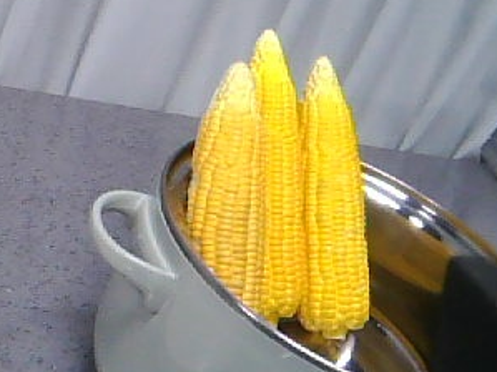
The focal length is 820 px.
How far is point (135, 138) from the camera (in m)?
0.79
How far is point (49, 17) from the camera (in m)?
0.76
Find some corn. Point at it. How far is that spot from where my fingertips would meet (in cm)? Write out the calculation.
Where the fingertips would meet: pixel (211, 319), depth ~ 12.0 cm
Corn: pixel (334, 309), depth ~ 49.2 cm
Ahead = object depth - fingertip depth = 49.2 - 12.0 = 37.2 cm
Right of the fingertips ~ 7.4 cm
Down from the fingertips ~ 8.7 cm
Straight-line distance = sqrt(ahead**2 + right**2 + down**2) = sqrt(37.2**2 + 7.4**2 + 8.7**2) = 38.9 cm
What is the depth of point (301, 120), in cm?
53.2
